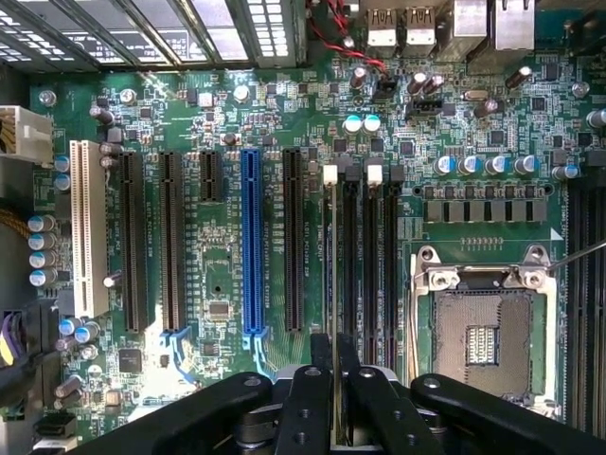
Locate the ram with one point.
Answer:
[333, 313]

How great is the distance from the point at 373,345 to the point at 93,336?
0.144m

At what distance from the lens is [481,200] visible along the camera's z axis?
184 mm

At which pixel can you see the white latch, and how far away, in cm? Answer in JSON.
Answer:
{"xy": [329, 173], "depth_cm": 17.2}

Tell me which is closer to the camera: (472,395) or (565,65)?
(472,395)

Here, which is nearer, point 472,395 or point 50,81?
point 472,395

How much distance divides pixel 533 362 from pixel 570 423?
3.7 cm

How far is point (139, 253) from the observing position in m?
0.187

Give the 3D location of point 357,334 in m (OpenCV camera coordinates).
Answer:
(0.028, 0.052, 0.189)

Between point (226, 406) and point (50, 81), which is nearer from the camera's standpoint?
point (226, 406)

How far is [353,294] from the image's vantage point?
0.617ft

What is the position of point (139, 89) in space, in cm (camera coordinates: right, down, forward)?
(-8.3, -7.3, 19.0)

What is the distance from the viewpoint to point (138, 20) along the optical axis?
0.144m

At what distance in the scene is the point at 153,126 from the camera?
0.190 m

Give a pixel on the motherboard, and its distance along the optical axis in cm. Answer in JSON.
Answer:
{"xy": [217, 284], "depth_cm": 19.3}

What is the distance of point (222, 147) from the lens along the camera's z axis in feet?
0.625

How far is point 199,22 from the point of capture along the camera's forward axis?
0.146 meters

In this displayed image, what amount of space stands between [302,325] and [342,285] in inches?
1.12

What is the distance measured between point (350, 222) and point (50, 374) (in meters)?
0.169

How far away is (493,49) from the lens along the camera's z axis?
0.159 meters
